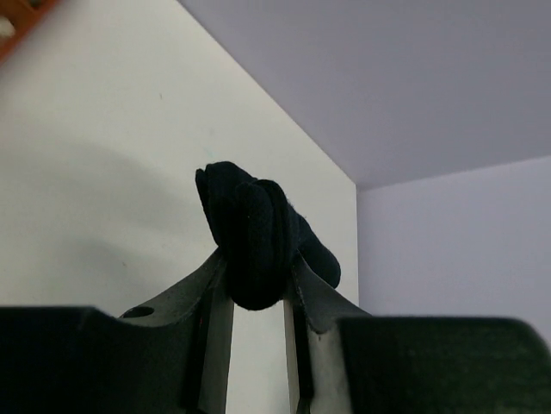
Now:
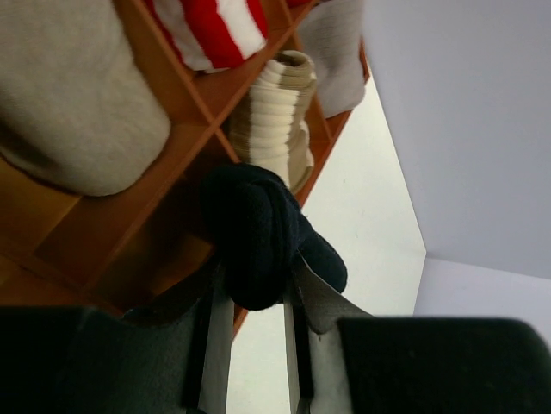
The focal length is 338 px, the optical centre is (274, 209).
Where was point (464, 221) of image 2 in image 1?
[359, 132]
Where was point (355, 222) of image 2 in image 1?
[201, 140]
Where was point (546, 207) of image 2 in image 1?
[408, 84]
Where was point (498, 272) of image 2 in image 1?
[425, 181]
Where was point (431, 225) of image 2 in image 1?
[338, 150]
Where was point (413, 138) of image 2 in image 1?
[253, 53]
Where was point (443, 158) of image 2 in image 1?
[292, 64]
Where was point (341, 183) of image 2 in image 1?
[158, 97]
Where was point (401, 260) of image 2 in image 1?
[310, 187]
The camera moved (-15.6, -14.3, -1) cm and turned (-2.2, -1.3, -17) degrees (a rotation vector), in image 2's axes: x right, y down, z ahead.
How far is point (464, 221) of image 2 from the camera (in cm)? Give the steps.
Same point in image 1: (359, 132)
Lens distortion: small
Corrected for the turn = (359, 132) rotated by (2.2, 1.3, 17) degrees = (389, 148)
Shift in x = 389 − 464 = -75 px
Pixels from centre = 389 − 274 = 115 px
Depth = (focal length × move right − pixels from centre × move ahead) ÷ shift = (338 × (-15.6) − 115 × (-1)) ÷ (-75) = (-5272.8 − (-115)) ÷ (-75) = -5157.8 ÷ (-75) = 68.8 cm
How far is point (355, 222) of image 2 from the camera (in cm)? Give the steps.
Same point in image 1: (201, 140)
Lens distortion: small
Corrected for the turn = (201, 140) rotated by (2.2, 1.3, 17) degrees = (234, 109)
Shift in x = 234 − 355 = -121 px
Pixels from centre = 234 − 274 = -40 px
Depth = (focal length × move right − pixels from centre × move ahead) ÷ shift = (338 × (-15.6) − (-40) × (-1)) ÷ (-121) = (-5272.8 − 40) ÷ (-121) = -5312.8 ÷ (-121) = 43.9 cm
